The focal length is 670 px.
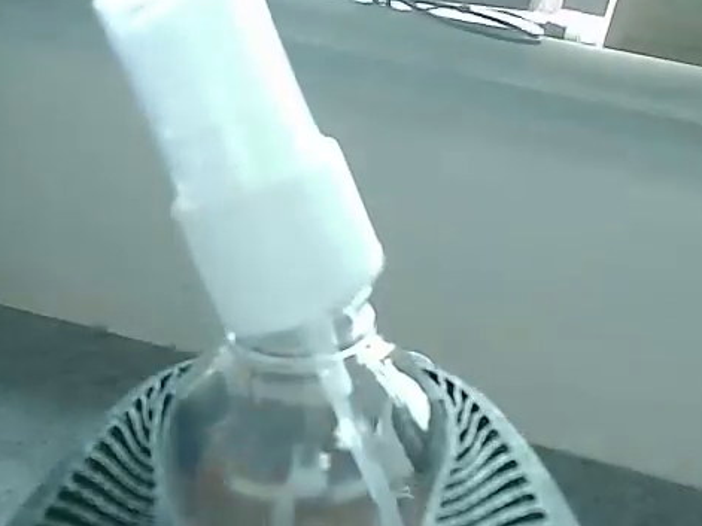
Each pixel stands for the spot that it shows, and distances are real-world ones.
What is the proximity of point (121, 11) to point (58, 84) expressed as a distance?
1.392ft

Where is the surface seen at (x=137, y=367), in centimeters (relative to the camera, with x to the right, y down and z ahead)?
(-14.9, 7.3, 47.0)

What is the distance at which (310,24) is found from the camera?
0.401 m

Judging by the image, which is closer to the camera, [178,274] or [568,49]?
[568,49]

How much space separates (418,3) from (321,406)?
1.094 ft

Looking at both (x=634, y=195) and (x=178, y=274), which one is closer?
(x=634, y=195)

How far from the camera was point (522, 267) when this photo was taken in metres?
0.449

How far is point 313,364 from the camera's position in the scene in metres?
0.098

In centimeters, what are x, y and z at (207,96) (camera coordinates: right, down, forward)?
(-1.9, -2.3, 9.0)

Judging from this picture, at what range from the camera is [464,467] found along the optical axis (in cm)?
9.5

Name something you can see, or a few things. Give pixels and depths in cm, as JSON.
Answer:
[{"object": "capped spray bottle", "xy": [288, 485], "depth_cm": 9.9}]

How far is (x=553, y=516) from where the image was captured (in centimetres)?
8.6

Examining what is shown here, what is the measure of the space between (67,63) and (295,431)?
0.437 meters

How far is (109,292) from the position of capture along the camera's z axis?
0.503 m

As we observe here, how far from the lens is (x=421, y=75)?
426 millimetres

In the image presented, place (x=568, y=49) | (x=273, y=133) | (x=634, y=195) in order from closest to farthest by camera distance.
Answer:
(x=273, y=133) < (x=568, y=49) < (x=634, y=195)

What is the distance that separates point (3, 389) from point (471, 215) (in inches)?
12.48

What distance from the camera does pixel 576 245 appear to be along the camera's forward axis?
0.440 m
